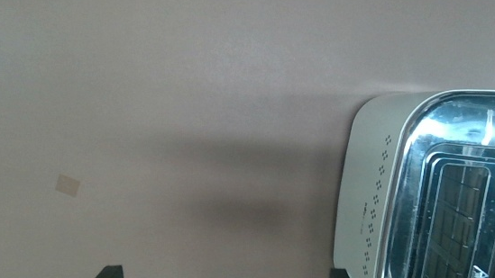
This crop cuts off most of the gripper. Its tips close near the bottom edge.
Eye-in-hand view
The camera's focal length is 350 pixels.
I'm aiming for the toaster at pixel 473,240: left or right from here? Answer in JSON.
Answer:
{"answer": "right"}
